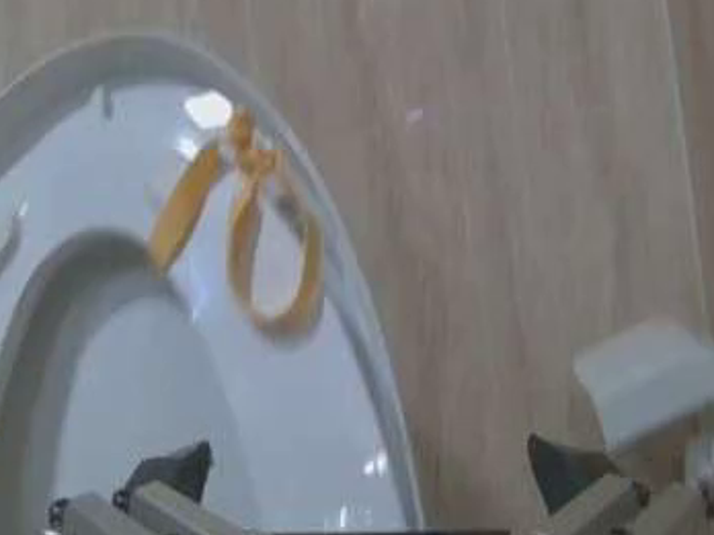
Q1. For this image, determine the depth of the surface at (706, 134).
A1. about 23.5 in

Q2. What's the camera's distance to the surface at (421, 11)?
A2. about 25.7 in

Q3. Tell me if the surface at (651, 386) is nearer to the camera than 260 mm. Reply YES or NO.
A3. NO

